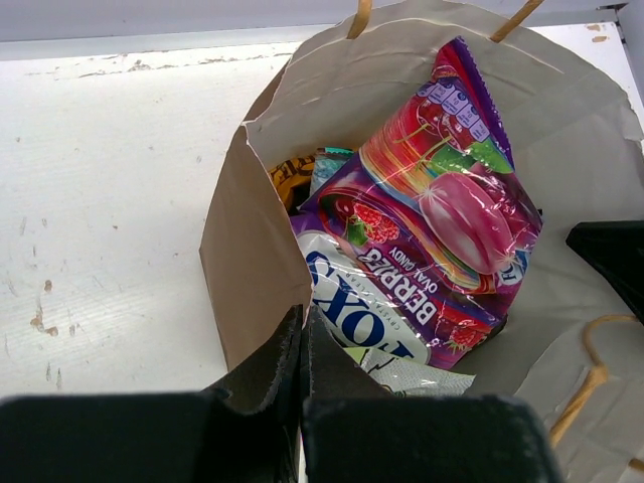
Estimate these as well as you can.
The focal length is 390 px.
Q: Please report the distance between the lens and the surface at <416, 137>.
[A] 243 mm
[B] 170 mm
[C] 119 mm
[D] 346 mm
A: [B]
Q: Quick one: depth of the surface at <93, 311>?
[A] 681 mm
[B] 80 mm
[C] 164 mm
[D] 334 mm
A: [D]
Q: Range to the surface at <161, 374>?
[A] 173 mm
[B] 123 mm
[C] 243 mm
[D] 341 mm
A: [D]
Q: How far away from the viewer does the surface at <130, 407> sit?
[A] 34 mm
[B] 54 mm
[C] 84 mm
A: [A]
